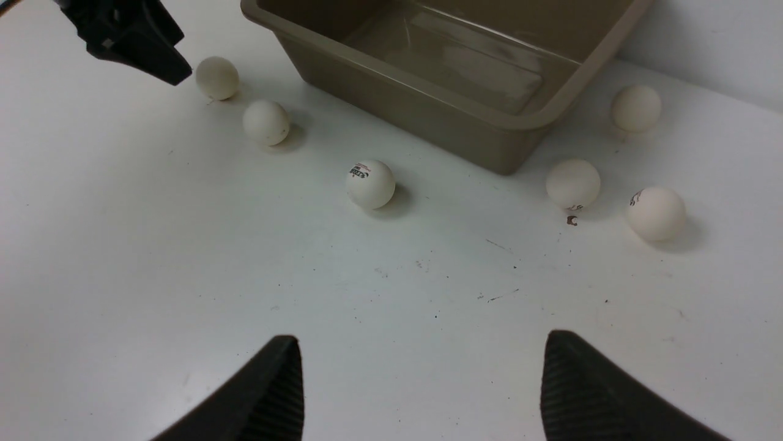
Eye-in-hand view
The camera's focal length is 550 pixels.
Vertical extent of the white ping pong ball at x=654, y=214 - 1.4 in
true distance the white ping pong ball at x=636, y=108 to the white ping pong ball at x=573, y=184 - 4.2 in
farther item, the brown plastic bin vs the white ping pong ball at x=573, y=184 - the brown plastic bin
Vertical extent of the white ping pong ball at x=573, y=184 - 1.5 in
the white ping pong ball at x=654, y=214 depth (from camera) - 15.9 in
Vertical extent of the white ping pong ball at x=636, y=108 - 1.4 in
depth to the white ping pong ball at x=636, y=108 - 18.4 in
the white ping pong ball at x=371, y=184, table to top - 1.5 in
